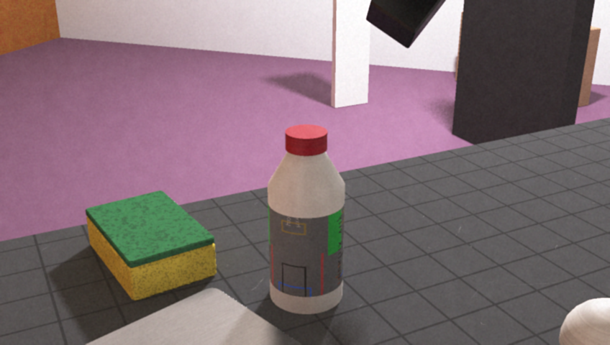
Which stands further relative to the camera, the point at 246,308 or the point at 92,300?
the point at 92,300

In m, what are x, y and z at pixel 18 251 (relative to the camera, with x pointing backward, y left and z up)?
(-0.595, 0.251, -0.069)

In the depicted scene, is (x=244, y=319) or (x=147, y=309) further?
(x=147, y=309)

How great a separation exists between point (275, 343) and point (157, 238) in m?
0.144

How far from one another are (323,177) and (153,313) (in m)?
0.156

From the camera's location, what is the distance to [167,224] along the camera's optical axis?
0.564 m

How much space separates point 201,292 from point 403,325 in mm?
152

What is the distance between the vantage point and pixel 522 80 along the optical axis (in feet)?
7.381

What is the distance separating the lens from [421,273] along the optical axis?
56.1cm

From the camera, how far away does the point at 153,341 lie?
45.8 centimetres

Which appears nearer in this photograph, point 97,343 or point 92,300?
point 97,343

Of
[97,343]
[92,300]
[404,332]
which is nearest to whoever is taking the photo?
[97,343]

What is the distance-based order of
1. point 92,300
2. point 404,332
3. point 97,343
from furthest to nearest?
point 92,300 → point 404,332 → point 97,343

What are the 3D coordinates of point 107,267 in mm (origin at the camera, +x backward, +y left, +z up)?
(-569, 165, -80)

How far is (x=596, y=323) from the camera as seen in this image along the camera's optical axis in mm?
412

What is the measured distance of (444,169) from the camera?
76.5 centimetres

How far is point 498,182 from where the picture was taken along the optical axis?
0.732 metres

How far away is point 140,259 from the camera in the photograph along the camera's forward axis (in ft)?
1.681

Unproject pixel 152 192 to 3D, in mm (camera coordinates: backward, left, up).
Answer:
(-621, 139, -19)

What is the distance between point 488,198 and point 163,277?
1.132 feet

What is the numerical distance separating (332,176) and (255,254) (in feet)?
0.466

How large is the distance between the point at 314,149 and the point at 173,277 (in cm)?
16.1

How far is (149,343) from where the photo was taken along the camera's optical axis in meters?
0.456
